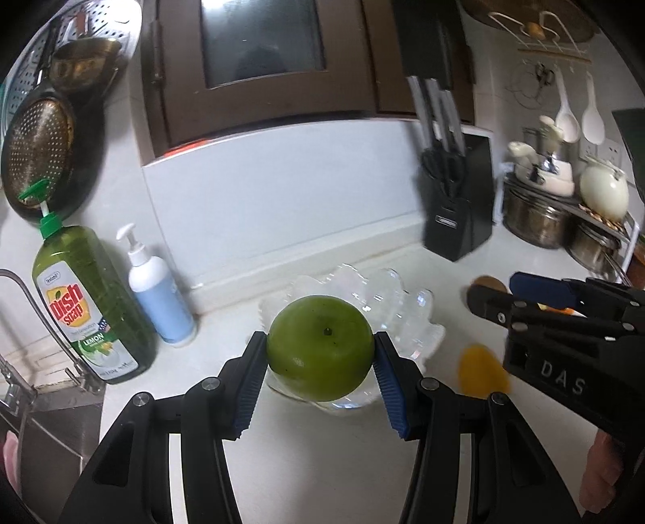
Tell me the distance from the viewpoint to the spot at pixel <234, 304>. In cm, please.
38.7 cm

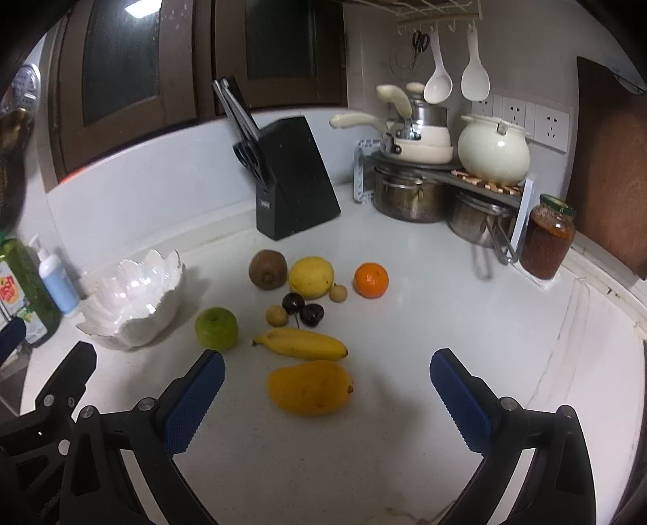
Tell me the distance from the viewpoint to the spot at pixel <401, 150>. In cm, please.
44.7 cm

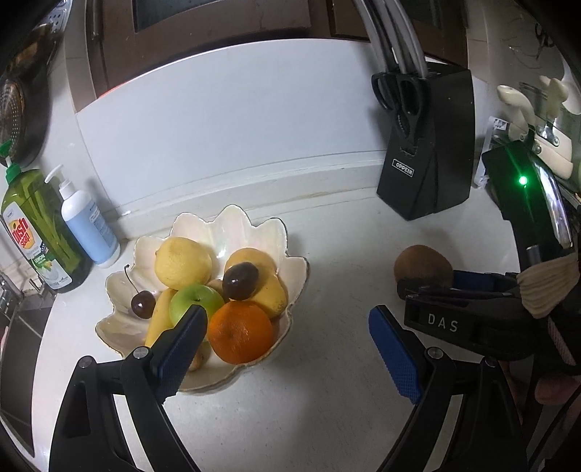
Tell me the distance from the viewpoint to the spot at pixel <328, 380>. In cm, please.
15.7 cm

